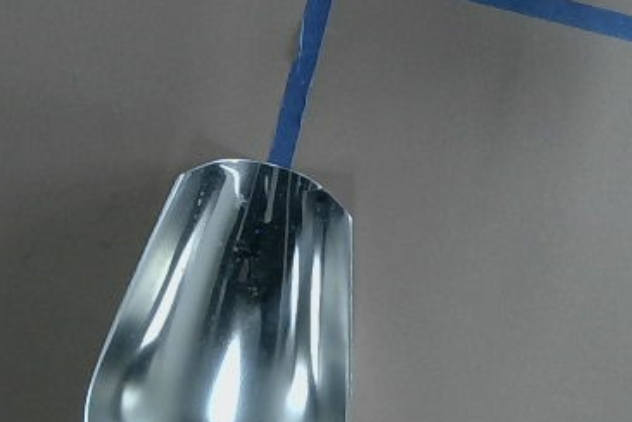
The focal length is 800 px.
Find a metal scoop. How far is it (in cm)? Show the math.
Pixel: (223, 376)
Endpoints: (89, 397), (348, 400)
Size in pixels = √((348 - 89)² + (400 - 397)²) = 259 px
Actual size ≈ 9.8 cm
Depth = focal length × actual size / size in pixels = 800 × 9.8 / 259 = 30.3 cm
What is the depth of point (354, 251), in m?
0.332
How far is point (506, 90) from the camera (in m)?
0.329
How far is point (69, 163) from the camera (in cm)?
32.8
